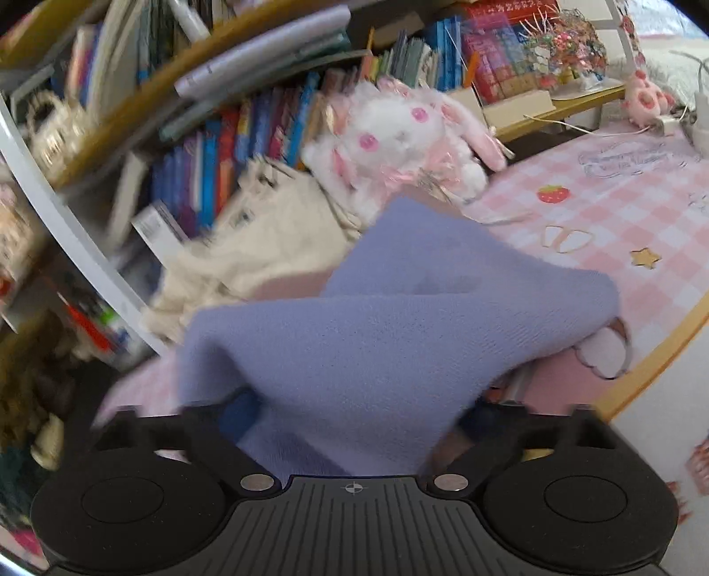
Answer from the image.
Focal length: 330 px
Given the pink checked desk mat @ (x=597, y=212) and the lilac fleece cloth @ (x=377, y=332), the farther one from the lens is the pink checked desk mat.
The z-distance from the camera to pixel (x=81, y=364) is 48.0 centimeters.
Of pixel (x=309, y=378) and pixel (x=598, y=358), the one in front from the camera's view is pixel (x=309, y=378).
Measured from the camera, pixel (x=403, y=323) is 11.9 centimeters away.
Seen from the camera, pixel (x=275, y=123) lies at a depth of 39.6 centimeters.
